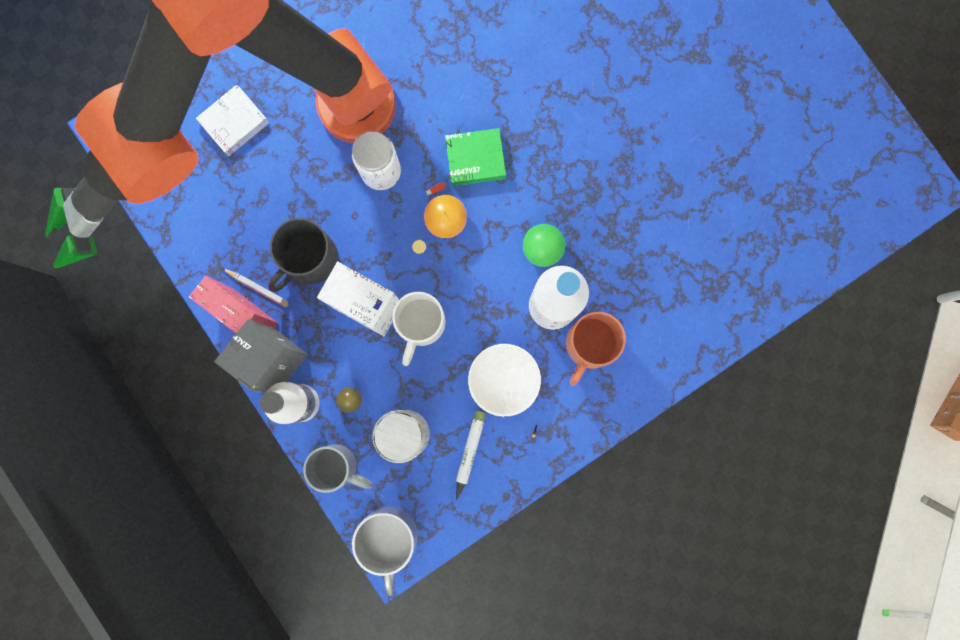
The distance from the camera to the marker located at <469, 451> is 5.3 feet.
As for point <426, 579> and the jar located at <376, 160>, the farther away is point <426, 579>.
Along the camera's viewing axis, point <329, 265> is 5.2 feet out.
The z-distance from the camera to the mug located at <385, 543> is 5.3 feet.
The z-distance from the camera to point <622, 338> is 5.1 feet.
The distance from the camera to point <540, 257> is 5.2 feet.
